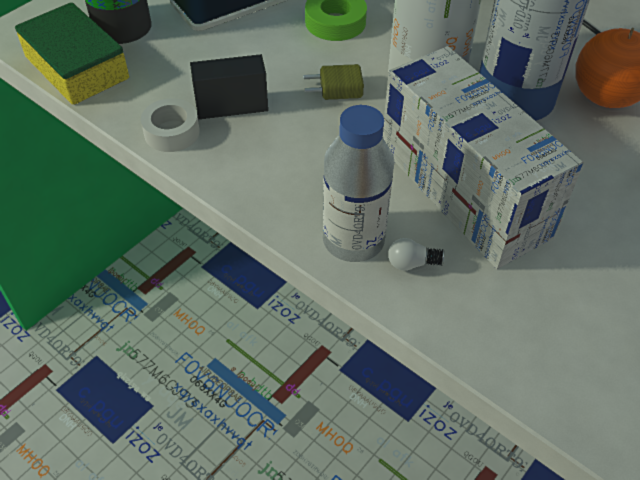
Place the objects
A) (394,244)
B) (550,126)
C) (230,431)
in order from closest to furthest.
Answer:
(394,244) → (550,126) → (230,431)

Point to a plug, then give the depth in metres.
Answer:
(338, 82), 0.698 metres

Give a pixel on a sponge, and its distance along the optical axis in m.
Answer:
(72,52), 0.695 m

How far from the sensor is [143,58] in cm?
74.8

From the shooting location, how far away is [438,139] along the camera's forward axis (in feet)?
1.913

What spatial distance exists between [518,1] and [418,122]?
0.129 meters

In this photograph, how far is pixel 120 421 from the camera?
145.6 centimetres

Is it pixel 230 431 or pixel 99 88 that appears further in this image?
pixel 230 431

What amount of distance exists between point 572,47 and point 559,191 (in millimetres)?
166

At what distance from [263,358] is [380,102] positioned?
930 millimetres

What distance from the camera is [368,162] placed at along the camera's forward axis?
0.517m

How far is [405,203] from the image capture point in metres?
0.632

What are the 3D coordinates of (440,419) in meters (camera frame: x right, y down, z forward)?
(0.234, 0.349, 1.465)

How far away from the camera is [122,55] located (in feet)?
2.312

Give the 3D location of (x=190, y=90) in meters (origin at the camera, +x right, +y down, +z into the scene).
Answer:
(-0.123, -0.143, 0.719)

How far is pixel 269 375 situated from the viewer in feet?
4.989

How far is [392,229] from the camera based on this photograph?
614 mm

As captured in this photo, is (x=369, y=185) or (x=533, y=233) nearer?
(x=369, y=185)

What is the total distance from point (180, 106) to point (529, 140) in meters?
0.308
